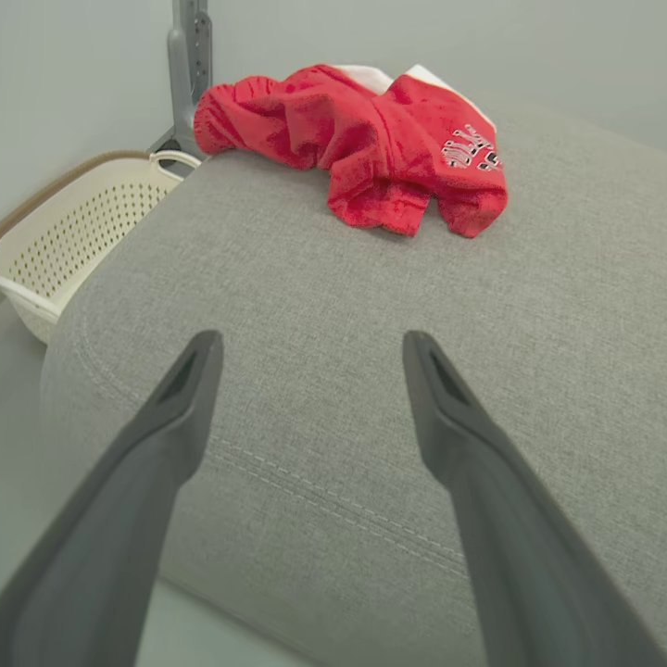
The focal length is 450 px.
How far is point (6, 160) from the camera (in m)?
0.513
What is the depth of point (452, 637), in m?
0.217
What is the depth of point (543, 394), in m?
0.241
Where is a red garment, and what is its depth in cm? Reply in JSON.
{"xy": [403, 146], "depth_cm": 28.1}
